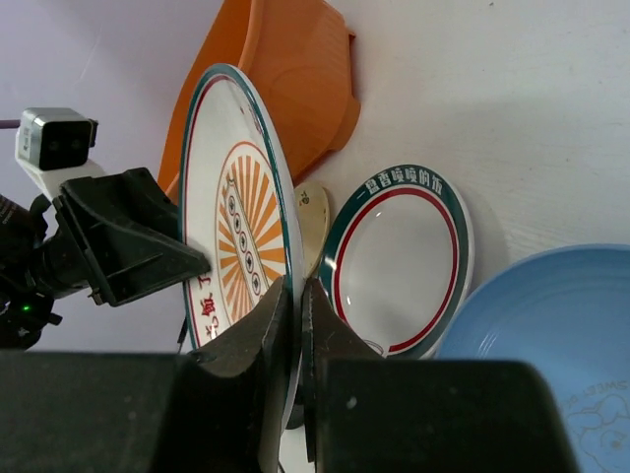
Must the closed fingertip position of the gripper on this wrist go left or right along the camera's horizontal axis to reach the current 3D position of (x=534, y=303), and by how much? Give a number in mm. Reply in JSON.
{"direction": "right", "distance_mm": 149}

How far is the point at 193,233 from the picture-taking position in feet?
0.901

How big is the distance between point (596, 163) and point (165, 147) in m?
0.670

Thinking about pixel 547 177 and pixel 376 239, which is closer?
pixel 547 177

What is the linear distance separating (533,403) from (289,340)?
0.094 metres

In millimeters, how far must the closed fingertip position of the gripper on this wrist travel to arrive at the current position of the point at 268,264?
48

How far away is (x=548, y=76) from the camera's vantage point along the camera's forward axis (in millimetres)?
288

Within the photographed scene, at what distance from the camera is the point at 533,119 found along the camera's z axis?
290 millimetres

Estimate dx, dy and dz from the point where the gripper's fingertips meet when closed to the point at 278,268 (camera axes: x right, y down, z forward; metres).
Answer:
(-0.011, -0.004, 0.034)

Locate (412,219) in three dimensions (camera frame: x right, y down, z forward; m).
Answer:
(0.094, -0.022, 0.371)

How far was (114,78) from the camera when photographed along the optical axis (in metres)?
0.692

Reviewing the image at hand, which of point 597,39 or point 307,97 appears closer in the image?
point 597,39

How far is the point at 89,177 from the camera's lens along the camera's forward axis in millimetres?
299

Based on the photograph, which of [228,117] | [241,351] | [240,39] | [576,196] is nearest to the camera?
[241,351]

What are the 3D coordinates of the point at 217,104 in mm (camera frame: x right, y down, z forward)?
(-56, -79, 220)

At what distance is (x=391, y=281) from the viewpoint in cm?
37.4

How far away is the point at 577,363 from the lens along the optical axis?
22.3cm

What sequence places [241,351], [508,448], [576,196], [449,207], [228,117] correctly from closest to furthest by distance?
[508,448], [241,351], [228,117], [576,196], [449,207]

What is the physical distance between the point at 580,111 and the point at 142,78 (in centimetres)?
71.0

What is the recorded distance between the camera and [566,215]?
253 millimetres

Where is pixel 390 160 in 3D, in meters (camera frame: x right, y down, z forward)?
(0.083, -0.091, 0.424)

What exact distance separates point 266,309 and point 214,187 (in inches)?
6.15

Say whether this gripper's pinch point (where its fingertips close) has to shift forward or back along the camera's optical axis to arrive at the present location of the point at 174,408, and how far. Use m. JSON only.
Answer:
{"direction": "back", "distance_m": 0.110}

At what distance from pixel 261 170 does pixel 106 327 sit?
770 millimetres

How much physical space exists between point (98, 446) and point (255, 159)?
0.578ft

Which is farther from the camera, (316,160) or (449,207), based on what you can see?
(316,160)

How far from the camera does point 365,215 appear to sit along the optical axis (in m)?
0.421
